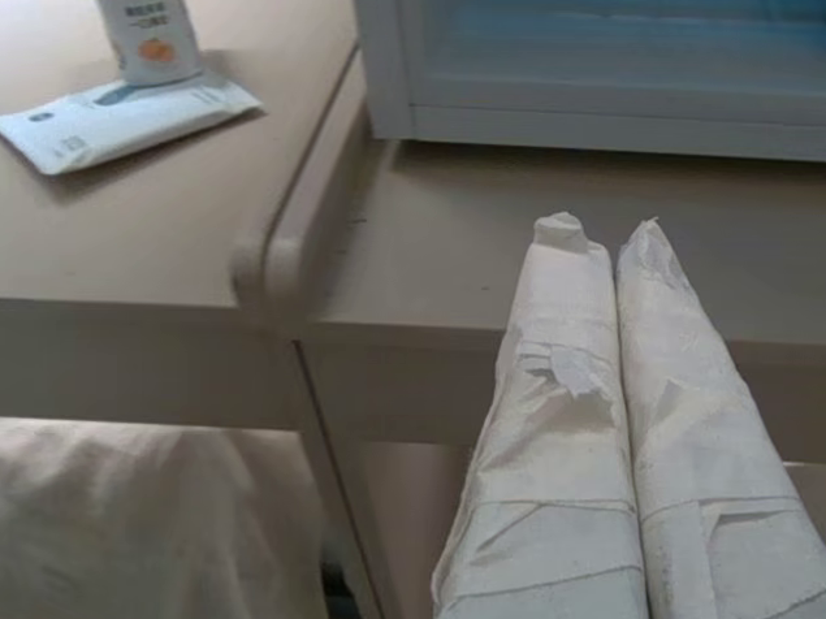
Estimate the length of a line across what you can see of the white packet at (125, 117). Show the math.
Actual size ≈ 12.0 cm
Endpoints: (17, 148), (239, 86)
Size in the image = √((239 − 17)² + (148 − 86)²) = 230 px
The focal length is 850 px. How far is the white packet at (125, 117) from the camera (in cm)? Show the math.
Depth = focal length × actual size ÷ size in the image = 850 × 12.0 ÷ 230 = 44.3 cm
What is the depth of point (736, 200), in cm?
42.2
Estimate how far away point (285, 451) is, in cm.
68.3
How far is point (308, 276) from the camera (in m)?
0.37
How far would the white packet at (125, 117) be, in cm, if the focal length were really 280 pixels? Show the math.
Depth = focal length × actual size ÷ size in the image = 280 × 12.0 ÷ 230 = 14.6 cm
